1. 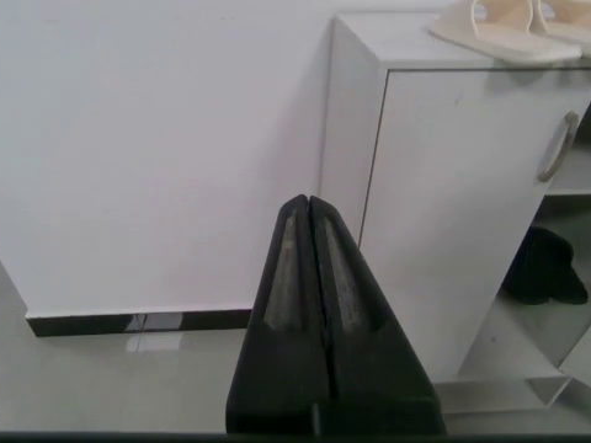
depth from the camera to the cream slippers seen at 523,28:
40.4 centimeters
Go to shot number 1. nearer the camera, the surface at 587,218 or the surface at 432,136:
the surface at 432,136
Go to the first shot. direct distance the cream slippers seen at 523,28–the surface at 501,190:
16.5 centimeters
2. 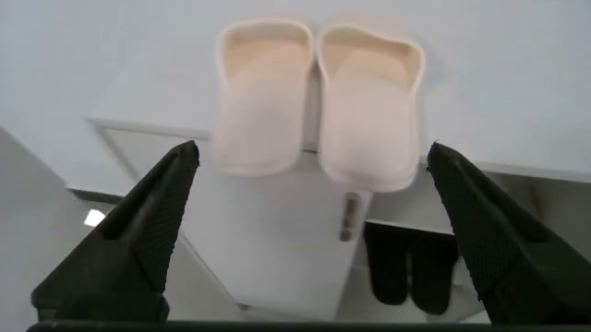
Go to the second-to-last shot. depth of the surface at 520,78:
39.1 centimeters
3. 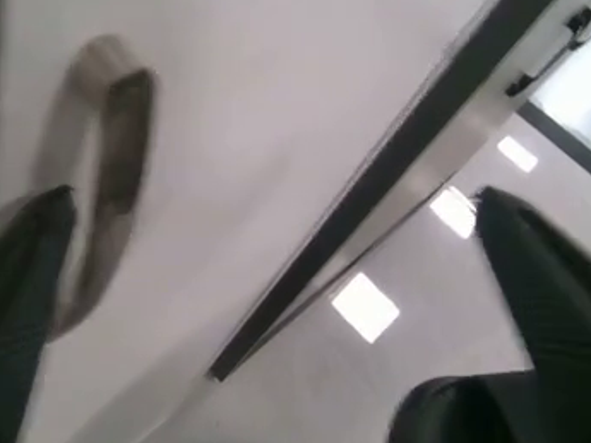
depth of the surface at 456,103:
52.3 centimeters
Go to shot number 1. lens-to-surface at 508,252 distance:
52.4 centimeters
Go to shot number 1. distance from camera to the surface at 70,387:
74.2 centimeters
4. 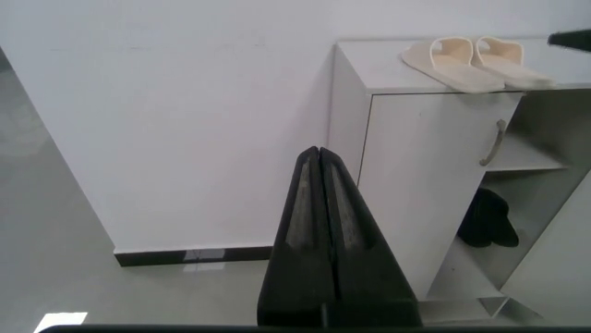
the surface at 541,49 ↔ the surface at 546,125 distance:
15.2 centimeters
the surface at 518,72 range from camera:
38.7 centimeters
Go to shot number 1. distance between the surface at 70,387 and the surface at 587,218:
95.3 centimeters
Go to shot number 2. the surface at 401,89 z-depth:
29.8 centimeters
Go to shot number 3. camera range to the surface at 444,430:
26.2 centimeters
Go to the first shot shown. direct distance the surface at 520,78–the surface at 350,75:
17.5 centimeters
